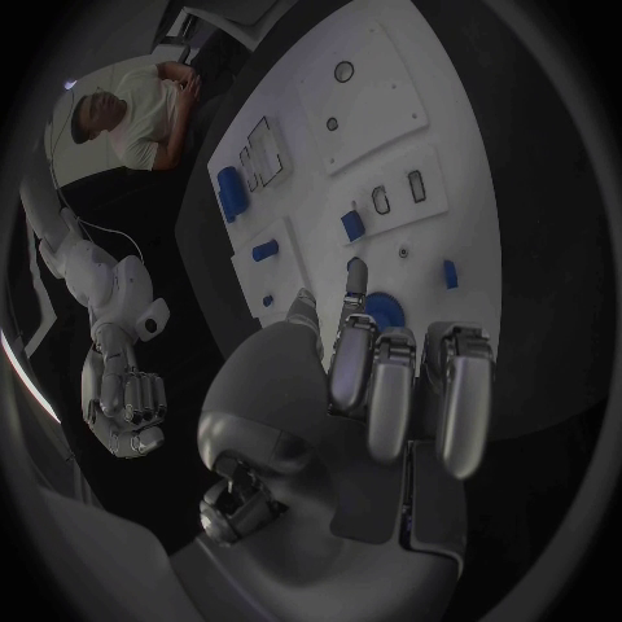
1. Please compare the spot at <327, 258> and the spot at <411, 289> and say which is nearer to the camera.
the spot at <411, 289>
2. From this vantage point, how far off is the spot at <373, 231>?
approximately 16.0 centimetres
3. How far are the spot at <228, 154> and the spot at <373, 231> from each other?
approximately 24.8 centimetres
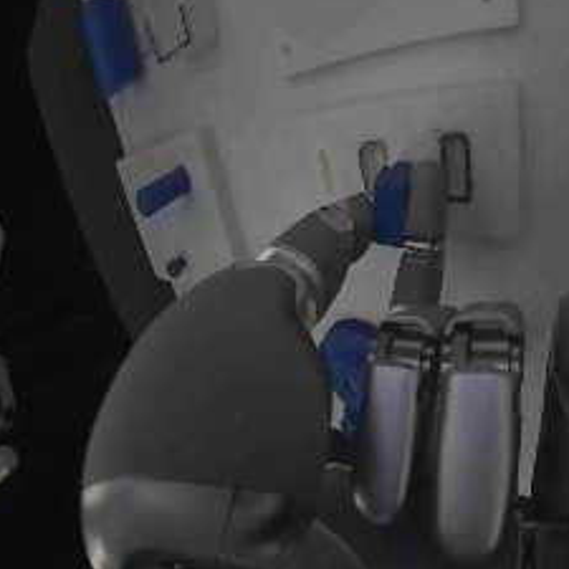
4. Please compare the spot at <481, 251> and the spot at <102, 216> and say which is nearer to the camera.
the spot at <481, 251>
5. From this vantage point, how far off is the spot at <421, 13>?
approximately 9.6 centimetres
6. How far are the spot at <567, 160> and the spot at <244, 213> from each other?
approximately 18.1 centimetres
